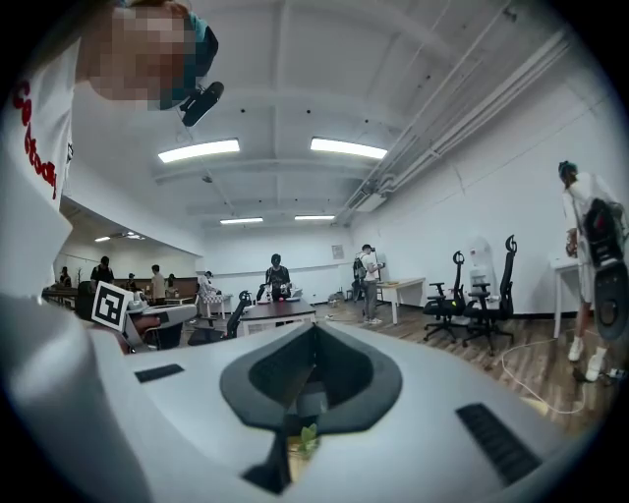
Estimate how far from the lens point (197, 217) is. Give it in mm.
About 3975 mm.
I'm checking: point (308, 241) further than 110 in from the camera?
yes
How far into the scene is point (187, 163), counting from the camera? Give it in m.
I'd estimate 2.250 m.
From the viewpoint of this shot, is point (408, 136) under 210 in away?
yes
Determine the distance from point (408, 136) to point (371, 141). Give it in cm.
I'd say 74.7 cm.
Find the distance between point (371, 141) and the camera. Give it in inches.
101.7 in from the camera.
